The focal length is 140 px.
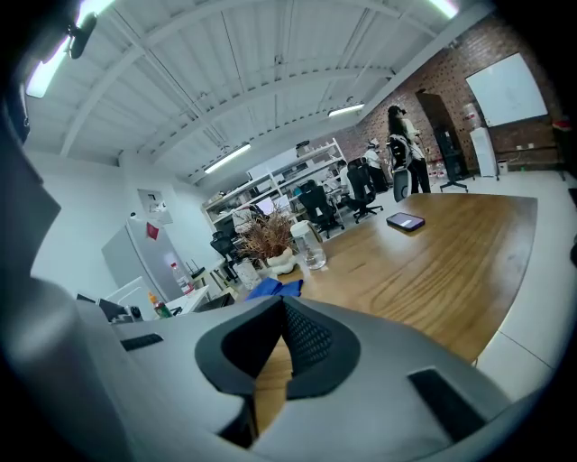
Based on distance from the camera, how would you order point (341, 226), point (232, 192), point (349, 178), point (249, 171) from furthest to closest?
point (249, 171)
point (232, 192)
point (341, 226)
point (349, 178)

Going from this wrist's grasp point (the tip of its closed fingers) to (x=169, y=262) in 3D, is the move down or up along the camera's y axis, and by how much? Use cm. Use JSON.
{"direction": "down", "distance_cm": 27.2}

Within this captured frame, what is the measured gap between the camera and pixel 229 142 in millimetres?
2654

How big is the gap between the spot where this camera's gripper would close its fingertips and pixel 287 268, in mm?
394

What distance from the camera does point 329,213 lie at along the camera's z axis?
252.5 centimetres

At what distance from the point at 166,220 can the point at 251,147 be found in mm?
2629

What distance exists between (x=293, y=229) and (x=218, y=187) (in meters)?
3.859

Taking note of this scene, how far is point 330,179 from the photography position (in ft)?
10.279

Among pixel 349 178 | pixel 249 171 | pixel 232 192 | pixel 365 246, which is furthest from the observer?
pixel 249 171

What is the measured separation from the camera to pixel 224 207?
11.092 feet

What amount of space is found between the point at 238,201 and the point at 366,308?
11.679 feet

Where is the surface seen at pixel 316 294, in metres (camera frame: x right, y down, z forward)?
(0.076, 0.165, 0.322)

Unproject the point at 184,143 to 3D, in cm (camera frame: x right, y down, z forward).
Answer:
(-185.9, -155.6, 187.9)

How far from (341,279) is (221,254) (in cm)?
268.4

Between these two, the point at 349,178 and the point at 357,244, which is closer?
the point at 357,244

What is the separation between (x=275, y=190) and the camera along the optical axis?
10.345 ft

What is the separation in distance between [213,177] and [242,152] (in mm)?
1053

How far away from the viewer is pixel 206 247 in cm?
255.2

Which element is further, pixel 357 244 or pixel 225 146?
pixel 225 146

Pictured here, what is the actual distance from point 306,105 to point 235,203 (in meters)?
2.948

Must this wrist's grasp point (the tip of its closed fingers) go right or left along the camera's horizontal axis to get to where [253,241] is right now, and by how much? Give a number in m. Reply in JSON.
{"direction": "left", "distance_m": 0.103}

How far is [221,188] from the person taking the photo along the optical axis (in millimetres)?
3555

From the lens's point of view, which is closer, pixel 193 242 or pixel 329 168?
pixel 193 242

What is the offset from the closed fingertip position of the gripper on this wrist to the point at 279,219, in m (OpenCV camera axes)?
(-0.017, -0.087, 0.358)

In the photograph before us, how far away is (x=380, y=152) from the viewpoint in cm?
330.9

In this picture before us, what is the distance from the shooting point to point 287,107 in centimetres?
235.0

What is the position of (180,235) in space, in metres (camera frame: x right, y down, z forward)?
(-1.738, 0.103, 1.902)
